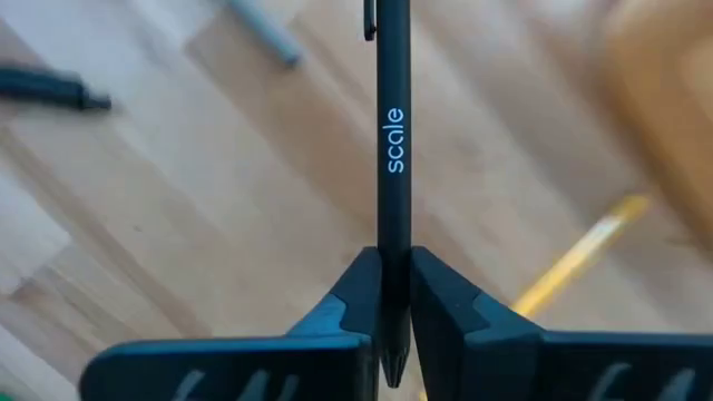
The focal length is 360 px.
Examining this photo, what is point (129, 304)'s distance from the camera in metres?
0.15

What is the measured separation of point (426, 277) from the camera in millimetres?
83

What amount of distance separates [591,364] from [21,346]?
202 mm

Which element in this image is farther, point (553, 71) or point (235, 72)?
point (553, 71)

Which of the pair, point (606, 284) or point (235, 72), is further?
point (606, 284)

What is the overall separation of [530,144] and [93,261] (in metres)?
0.21

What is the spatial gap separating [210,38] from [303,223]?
9.2 cm

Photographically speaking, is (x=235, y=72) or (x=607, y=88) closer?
(x=235, y=72)

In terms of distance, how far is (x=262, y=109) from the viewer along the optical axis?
0.532 ft

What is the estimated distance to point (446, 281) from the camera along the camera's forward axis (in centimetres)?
8.1

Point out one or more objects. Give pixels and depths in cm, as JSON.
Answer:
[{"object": "yellow pencil", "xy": [579, 255], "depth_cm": 19.0}, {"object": "black pen", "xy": [391, 133], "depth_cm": 9.5}]

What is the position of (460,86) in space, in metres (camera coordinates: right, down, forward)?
(0.048, -0.057, 0.178)

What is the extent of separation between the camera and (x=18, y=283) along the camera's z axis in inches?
5.76

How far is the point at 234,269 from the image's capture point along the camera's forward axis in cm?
16.1

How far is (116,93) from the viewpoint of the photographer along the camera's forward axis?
0.498 ft

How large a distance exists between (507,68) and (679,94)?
105 mm

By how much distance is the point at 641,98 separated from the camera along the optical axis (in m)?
0.20

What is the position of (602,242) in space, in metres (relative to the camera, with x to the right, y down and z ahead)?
(0.128, 0.022, 0.192)
